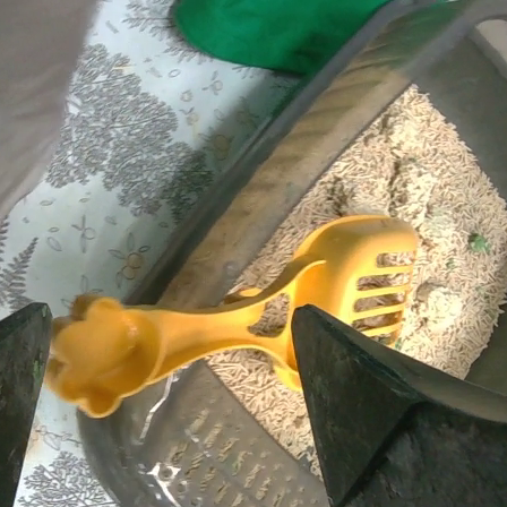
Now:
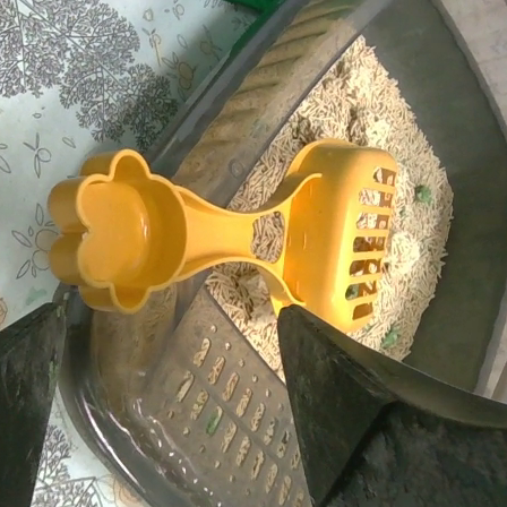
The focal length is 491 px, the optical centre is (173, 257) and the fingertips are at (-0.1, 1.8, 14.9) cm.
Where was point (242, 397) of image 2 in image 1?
[237, 459]
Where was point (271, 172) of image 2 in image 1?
[301, 234]
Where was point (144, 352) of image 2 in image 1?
[144, 423]
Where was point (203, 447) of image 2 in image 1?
[197, 500]
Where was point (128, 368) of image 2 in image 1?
[129, 436]
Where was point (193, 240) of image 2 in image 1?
[174, 346]
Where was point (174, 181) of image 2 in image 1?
[167, 292]
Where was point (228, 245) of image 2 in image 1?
[216, 338]
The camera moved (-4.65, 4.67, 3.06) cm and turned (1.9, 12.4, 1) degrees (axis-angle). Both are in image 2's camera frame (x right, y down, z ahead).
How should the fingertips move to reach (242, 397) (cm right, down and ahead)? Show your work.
Same point in image 1: (237, 459)
Lens distortion: small
Without the rotation = (237, 459) rotated by (-1.9, -12.4, -1) degrees = (134, 477)
Parallax in x = 134 - 242 = -108 px
Pixels from centre = 134 - 173 = -39 px
Depth = (focal length * move right - pixels from centre * move ahead) / parallax = (491 * (-4.65) - (-39) * 3.06) / (-108) = (-2283.15 - (-119.34)) / (-108) = -2163.81 / (-108) = 20.0 cm
Right of the camera = (x - centre x) * depth / focal length = (242 - 173) * 20.0 / 491 = 2.8 cm
Down from the camera = (y - centre y) * depth / focal length = (397 - 257) * 20.0 / 491 = 5.7 cm
Offset = (right, down, depth) - fingertips = (2.8, 5.7, 20.0) - (-0.1, 1.8, 14.9) = (2.9, 3.9, 5.1) cm
Is that point where the fingertips would close? no
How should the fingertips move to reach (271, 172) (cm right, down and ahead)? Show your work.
Same point in image 1: (301, 234)
Lens distortion: small
Without the rotation = (301, 234) rotated by (-1.9, -12.4, -1) degrees = (192, 250)
Parallax in x = 192 - 271 = -79 px
Pixels from centre = 192 - 173 = 19 px
Depth = (focal length * move right - pixels from centre * move ahead) / parallax = (491 * (-4.65) - 19 * 3.06) / (-79) = (-2283.15 - 58.14) / (-79) = -2341.29 / (-79) = 29.6 cm
Right of the camera = (x - centre x) * depth / focal length = (271 - 173) * 29.6 / 491 = 5.9 cm
Down from the camera = (y - centre y) * depth / focal length = (172 - 257) * 29.6 / 491 = -5.1 cm
Offset = (right, down, depth) - fingertips = (5.9, -5.1, 29.6) - (-0.1, 1.8, 14.9) = (6.0, -6.9, 14.7) cm
Is that point where the fingertips would close? no
